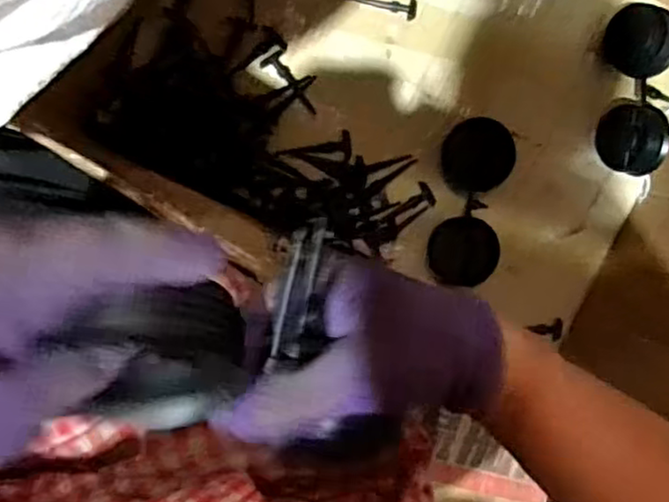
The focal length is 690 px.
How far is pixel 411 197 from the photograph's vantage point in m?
0.730

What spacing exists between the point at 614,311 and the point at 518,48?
292 millimetres

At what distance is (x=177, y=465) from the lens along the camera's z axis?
36.7 centimetres

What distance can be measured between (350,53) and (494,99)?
15.9 cm

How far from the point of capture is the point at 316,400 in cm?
27.3

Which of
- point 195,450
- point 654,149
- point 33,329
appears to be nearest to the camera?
point 33,329

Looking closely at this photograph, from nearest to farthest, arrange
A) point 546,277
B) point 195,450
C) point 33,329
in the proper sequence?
point 33,329 → point 195,450 → point 546,277

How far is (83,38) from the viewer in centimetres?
24.5

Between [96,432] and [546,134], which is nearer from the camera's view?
[96,432]

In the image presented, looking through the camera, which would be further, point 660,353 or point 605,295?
point 605,295

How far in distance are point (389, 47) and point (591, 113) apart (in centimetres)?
23.1

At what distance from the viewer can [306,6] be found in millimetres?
700

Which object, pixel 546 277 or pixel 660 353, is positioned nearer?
pixel 660 353

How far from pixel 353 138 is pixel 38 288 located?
529mm

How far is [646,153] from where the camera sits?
2.202 ft

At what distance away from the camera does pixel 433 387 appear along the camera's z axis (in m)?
0.289

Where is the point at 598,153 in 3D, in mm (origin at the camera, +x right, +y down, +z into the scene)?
(289, -106, 721)

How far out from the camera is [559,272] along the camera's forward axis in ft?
2.413

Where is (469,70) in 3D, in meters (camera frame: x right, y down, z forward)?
(0.145, -0.192, 0.716)

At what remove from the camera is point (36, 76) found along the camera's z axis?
0.246 m

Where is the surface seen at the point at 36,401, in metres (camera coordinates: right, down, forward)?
(-0.094, 0.048, 0.232)

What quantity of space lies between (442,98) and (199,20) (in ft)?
0.838

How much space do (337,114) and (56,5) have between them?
51.8 cm
